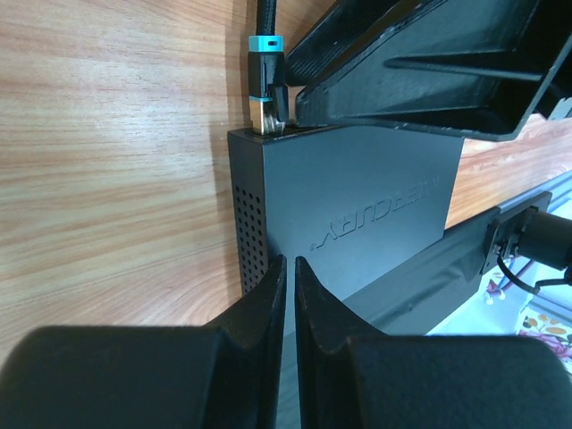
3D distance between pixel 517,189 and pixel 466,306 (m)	0.16
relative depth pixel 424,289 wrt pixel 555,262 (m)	-0.08
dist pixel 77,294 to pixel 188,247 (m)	0.04
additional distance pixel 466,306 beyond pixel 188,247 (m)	0.28
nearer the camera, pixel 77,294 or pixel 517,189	pixel 77,294
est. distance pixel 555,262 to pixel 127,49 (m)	0.48
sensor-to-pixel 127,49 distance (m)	0.11
